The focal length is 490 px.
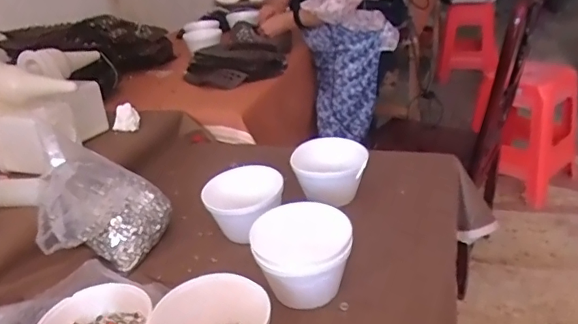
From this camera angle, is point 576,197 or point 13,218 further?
point 576,197

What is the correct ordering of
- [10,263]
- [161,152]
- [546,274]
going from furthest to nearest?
[546,274] > [161,152] > [10,263]

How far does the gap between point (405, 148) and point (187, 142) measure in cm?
87.6

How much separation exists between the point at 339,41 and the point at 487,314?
0.92 m

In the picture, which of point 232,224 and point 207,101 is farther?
point 207,101

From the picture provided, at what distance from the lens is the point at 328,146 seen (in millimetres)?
833

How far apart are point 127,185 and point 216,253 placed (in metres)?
0.18

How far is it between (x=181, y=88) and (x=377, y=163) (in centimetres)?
62.3

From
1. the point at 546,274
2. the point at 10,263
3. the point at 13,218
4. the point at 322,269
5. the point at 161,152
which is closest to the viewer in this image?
the point at 322,269

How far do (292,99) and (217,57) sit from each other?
0.764 ft

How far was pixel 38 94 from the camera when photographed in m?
0.85

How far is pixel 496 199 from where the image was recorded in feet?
6.33

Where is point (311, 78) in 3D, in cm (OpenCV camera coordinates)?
(7.4, -27.1, 160.2)

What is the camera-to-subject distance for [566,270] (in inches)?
61.03

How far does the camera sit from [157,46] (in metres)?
1.59

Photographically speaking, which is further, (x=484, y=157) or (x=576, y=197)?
(x=576, y=197)

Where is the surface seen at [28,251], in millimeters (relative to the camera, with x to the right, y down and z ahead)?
(-368, 127, 696)

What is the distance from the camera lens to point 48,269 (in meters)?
0.71

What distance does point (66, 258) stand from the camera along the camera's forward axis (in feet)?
2.40

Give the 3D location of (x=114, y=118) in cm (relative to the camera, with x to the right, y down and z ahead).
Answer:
(-37.1, -9.4, 105.2)

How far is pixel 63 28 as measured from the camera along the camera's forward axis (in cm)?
114.5

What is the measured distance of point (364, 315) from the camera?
616mm

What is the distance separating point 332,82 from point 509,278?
0.84m
